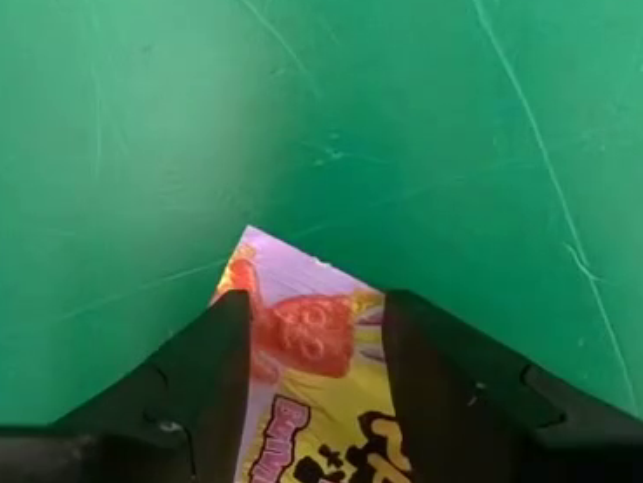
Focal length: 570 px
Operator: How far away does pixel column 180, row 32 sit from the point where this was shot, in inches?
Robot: 4.0 inches from the camera.
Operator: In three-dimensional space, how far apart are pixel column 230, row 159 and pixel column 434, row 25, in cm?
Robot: About 4.4 centimetres apart.
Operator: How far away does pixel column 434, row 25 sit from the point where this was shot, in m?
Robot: I'd estimate 0.104 metres.
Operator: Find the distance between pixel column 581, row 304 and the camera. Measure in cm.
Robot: I'd estimate 11.2 centimetres.
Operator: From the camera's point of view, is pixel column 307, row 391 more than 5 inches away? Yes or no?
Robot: No.
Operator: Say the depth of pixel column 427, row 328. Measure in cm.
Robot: 9.0 centimetres from the camera.
